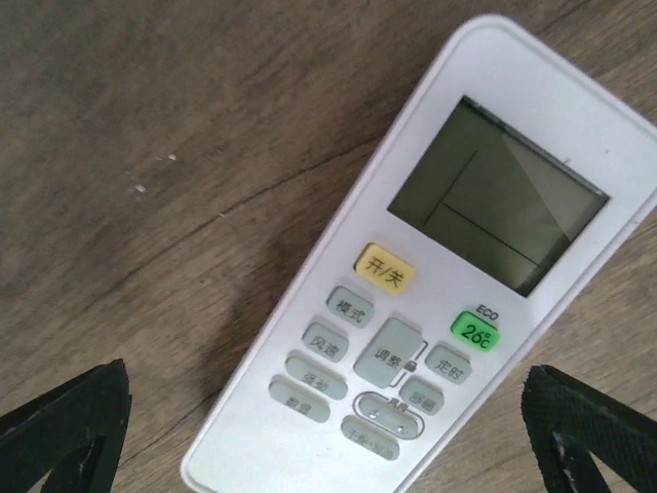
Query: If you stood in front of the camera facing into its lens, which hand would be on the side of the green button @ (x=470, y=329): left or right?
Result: Left
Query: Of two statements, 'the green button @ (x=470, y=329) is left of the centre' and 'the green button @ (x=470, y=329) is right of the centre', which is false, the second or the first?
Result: The first
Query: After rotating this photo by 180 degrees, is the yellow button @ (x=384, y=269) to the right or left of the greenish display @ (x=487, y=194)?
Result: Right
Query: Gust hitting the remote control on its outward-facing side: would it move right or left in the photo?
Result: Left
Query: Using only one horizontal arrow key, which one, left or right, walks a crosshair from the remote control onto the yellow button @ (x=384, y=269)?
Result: Left
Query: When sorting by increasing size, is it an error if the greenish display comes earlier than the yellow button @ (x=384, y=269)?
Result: Yes
